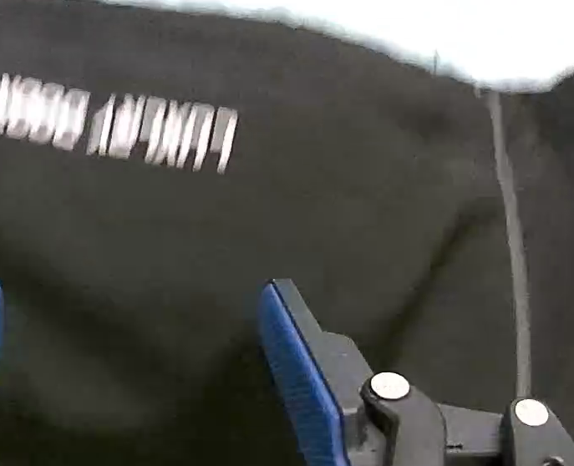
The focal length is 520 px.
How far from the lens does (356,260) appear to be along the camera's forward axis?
20.0 centimetres

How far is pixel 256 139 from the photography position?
20.0 cm

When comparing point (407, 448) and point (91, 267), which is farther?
point (91, 267)

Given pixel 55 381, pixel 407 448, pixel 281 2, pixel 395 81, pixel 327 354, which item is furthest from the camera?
pixel 281 2

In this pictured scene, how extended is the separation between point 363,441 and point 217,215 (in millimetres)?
124

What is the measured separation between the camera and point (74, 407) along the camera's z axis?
0.172 meters

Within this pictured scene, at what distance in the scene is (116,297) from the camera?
17.8cm

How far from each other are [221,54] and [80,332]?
125mm

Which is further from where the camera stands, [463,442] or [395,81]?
[395,81]

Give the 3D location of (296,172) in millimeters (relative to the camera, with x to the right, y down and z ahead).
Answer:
(4, -23, 202)

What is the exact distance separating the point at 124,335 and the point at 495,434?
0.437ft

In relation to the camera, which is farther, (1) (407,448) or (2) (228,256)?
(2) (228,256)

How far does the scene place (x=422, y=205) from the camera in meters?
0.213

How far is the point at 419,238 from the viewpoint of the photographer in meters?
0.210

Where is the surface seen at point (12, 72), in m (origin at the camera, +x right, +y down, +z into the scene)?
(-0.109, -0.065, 0.182)

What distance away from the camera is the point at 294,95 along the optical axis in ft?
0.686

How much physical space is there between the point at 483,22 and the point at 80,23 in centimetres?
28.0

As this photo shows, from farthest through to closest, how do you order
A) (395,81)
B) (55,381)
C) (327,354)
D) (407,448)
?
(395,81), (55,381), (327,354), (407,448)

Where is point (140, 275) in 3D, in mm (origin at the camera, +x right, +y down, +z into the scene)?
(-51, 16, 180)

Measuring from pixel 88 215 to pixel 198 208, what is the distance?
0.041 m

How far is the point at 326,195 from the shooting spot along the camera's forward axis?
20.4cm

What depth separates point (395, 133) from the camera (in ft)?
0.715
